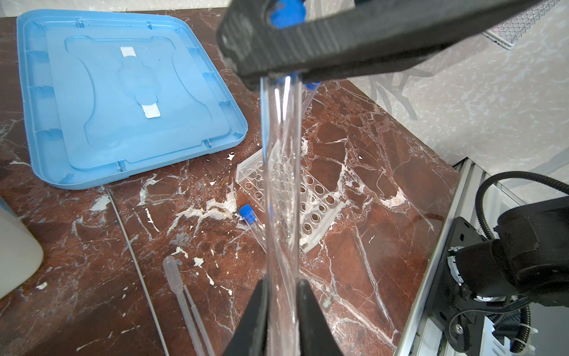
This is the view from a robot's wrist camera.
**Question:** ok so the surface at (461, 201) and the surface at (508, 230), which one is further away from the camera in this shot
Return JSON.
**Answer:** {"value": "surface at (461, 201)"}

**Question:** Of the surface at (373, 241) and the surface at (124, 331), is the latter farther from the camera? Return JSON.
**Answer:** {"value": false}

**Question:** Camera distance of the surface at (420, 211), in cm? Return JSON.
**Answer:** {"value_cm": 35.7}

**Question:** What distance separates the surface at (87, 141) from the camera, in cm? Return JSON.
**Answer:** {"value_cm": 24.6}

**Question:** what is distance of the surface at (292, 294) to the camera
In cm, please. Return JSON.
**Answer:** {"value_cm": 8.6}

